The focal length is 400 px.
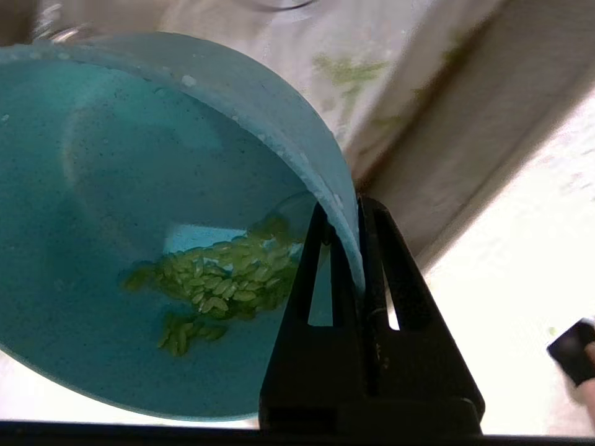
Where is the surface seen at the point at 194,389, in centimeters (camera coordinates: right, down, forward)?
(-4.2, 6.8, 16.4)

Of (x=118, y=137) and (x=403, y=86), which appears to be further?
(x=403, y=86)

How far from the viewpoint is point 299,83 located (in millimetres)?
400

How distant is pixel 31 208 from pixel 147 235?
1.79 inches

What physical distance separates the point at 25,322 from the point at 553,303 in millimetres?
274

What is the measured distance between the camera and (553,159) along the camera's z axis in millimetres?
204

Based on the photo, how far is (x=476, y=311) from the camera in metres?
0.248

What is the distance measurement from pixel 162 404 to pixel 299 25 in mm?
346

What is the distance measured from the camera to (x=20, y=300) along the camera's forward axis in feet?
0.503

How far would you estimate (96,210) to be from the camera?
0.173 m

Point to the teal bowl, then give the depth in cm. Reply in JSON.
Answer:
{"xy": [101, 217], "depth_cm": 17.5}

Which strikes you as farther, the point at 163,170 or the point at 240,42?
the point at 240,42

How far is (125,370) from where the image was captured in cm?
16.4

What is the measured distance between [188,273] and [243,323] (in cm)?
3.4

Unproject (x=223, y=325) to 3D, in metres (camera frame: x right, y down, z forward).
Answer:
(-0.034, 0.047, 0.183)

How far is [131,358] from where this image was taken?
0.552 ft

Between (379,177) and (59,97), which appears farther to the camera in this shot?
(379,177)

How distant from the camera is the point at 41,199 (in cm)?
15.7
